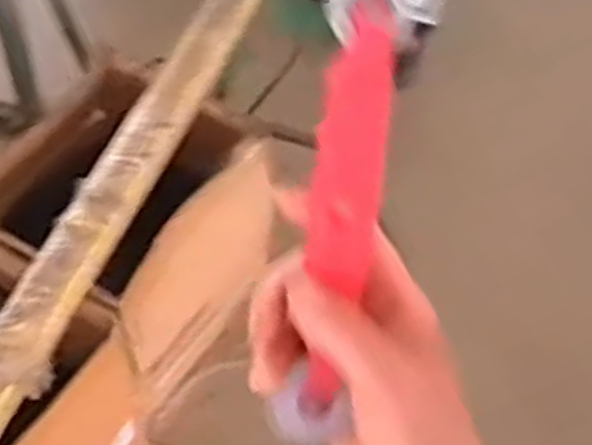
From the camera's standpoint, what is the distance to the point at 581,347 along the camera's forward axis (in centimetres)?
166.6

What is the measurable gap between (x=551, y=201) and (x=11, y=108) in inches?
48.44

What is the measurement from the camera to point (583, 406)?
5.507ft

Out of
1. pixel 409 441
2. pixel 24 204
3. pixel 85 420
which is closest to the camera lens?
pixel 409 441

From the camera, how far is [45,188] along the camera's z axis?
173.6 centimetres

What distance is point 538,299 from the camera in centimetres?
165.9

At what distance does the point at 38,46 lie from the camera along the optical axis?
75.61 inches

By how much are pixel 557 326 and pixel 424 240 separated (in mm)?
288

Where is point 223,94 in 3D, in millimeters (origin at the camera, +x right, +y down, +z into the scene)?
(-132, -233, 1641)

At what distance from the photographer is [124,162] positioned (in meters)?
0.925

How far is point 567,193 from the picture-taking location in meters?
1.551

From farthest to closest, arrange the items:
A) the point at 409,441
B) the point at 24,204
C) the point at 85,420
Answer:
the point at 24,204
the point at 85,420
the point at 409,441

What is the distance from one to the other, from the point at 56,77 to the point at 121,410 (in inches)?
32.88

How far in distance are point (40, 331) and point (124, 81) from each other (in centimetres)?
95.3

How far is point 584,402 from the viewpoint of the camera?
1.671 metres

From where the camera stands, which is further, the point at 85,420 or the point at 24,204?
the point at 24,204

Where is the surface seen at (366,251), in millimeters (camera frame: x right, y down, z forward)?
(30, 12, 380)

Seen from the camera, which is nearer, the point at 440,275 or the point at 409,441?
the point at 409,441

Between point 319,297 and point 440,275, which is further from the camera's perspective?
point 440,275

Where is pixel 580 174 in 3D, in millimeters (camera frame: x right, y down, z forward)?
(479, -82, 1534)

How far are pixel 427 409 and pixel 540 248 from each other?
128.6cm

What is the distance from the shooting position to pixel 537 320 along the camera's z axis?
5.527 ft

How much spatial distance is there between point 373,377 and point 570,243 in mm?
1290
